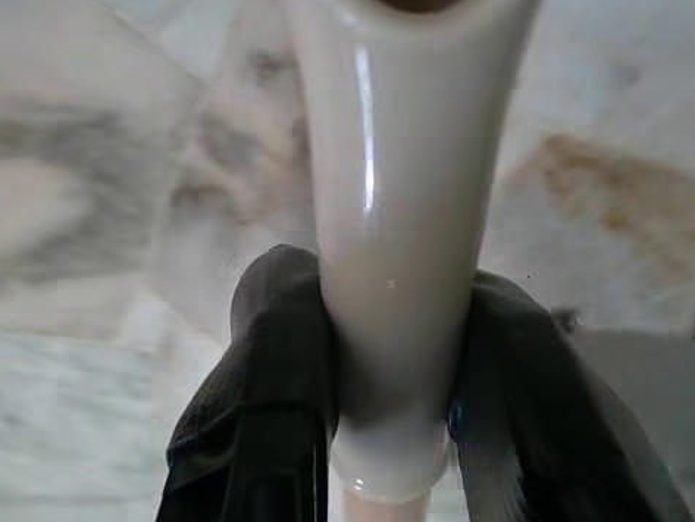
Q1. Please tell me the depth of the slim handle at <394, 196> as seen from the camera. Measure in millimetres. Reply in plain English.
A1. About 67 mm.

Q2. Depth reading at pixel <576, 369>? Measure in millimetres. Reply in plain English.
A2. Depth: 70 mm.

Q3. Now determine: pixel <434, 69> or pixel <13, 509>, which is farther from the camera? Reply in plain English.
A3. Pixel <13, 509> is the more distant one.

